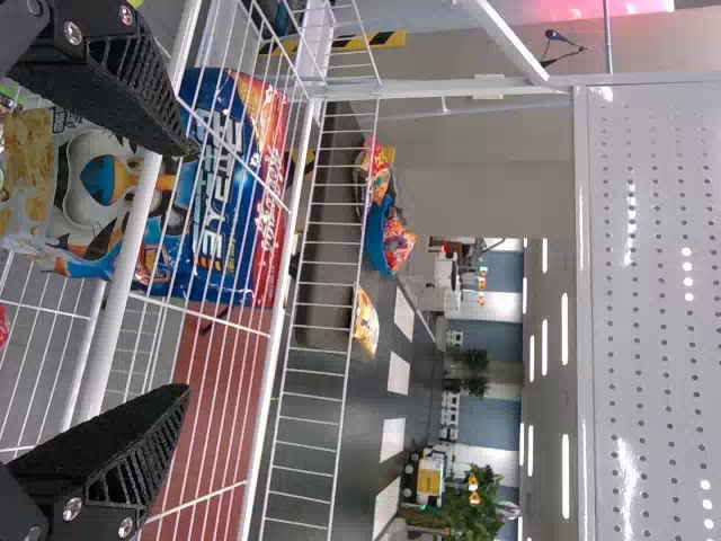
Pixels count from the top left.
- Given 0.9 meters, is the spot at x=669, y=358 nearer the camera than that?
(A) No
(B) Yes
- (B)
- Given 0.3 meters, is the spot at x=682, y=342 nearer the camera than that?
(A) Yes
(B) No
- (B)
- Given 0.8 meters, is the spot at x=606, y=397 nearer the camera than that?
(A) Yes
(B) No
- (A)
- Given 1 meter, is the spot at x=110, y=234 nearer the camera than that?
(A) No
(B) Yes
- (B)
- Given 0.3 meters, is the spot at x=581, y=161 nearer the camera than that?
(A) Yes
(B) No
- (B)
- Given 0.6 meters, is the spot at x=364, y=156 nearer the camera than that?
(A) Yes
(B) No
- (B)
